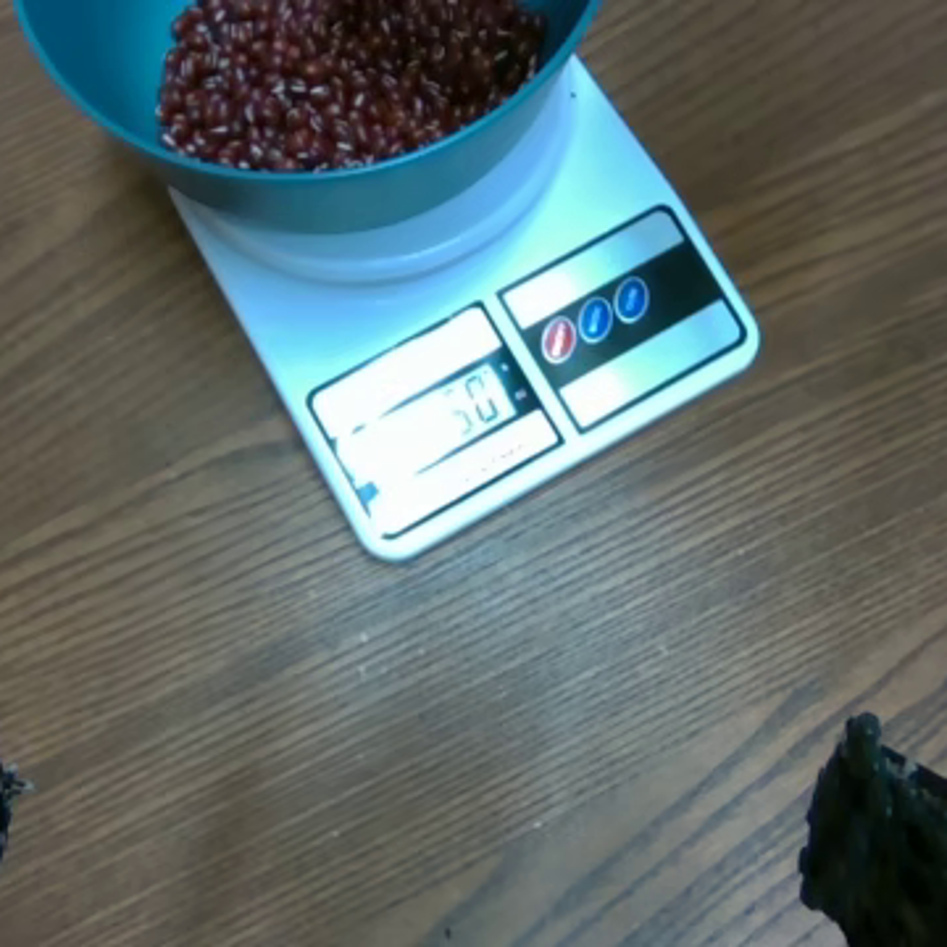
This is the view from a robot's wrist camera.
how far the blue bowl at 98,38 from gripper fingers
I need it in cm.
25.1 centimetres
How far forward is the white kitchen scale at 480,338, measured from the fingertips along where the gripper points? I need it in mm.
205 millimetres
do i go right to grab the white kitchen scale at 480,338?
Yes
